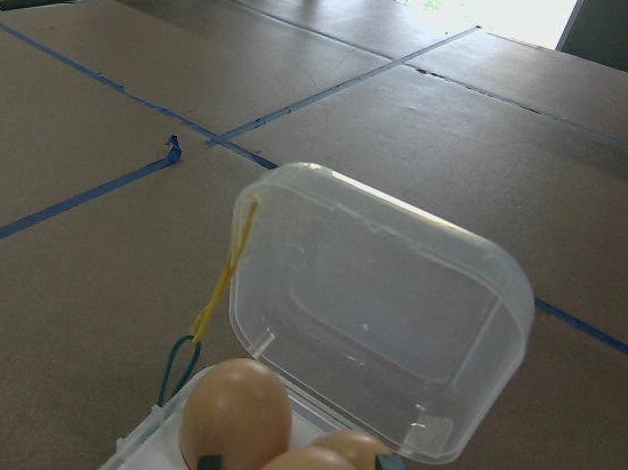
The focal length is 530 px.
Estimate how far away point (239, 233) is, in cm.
19.8
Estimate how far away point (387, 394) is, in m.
0.244
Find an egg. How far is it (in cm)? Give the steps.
Position in the image: (235, 415)
Endpoints: (182, 414), (291, 414)
Apparent size = 291 - 182 = 109 px
Real size ≈ 4.1 cm
Distance from the camera = focal length · real size / apparent size = 530 · 4.1 / 109 = 19.9 cm
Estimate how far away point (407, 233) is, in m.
0.161
